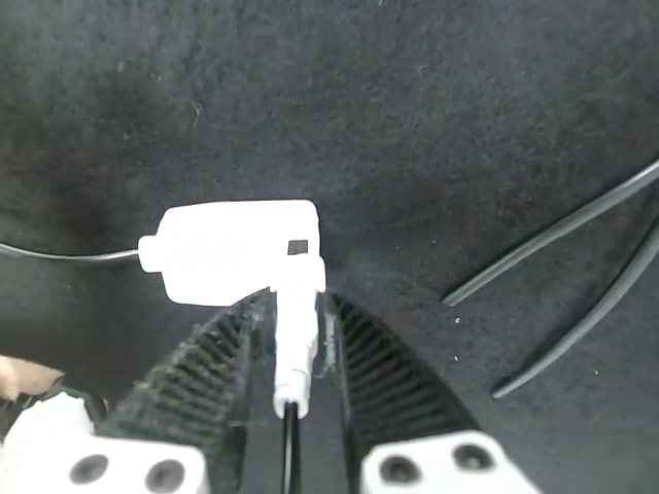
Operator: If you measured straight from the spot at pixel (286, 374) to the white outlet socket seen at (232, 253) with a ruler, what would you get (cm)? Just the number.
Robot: 4.4
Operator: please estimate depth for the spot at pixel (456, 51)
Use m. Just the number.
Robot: 0.121
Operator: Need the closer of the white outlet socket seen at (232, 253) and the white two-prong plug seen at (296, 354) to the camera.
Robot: white two-prong plug
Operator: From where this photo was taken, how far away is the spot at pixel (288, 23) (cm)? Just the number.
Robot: 11.8
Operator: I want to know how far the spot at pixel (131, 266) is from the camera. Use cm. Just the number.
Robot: 16.4
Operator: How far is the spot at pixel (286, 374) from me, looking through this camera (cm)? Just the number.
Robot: 11.2
